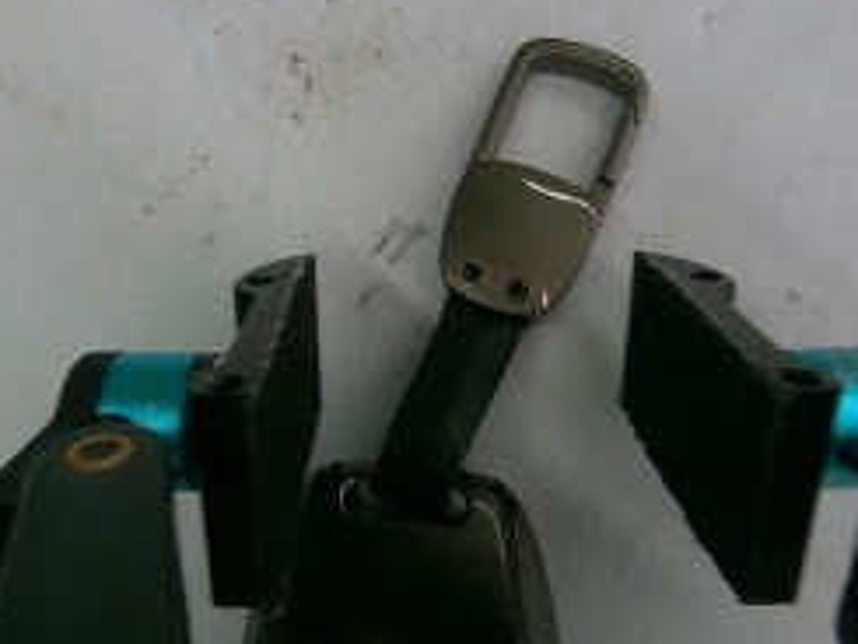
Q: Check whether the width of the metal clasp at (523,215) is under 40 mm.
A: Yes
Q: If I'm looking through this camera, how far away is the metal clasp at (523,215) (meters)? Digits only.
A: 0.106
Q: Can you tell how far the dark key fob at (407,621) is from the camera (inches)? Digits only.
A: 3.5
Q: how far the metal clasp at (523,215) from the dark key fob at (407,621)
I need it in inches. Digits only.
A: 2.1
